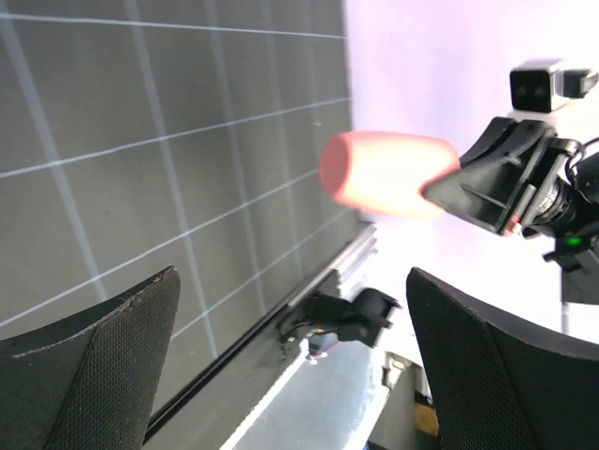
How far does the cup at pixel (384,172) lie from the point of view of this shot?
28.9 centimeters
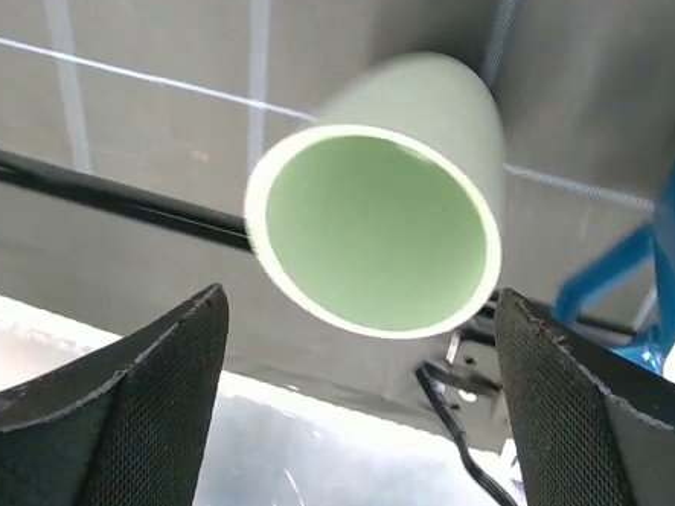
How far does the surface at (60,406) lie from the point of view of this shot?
7.6 centimeters
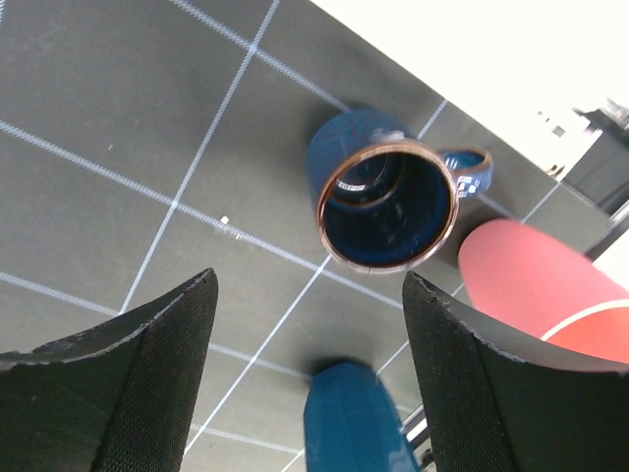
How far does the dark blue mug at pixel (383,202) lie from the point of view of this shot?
22.7 centimeters
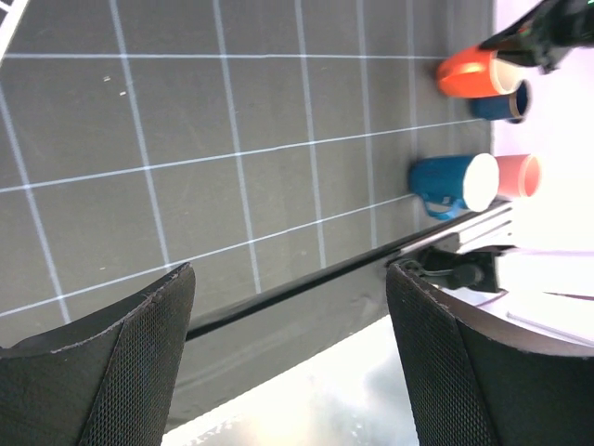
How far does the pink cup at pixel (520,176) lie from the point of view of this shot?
61.3 centimeters
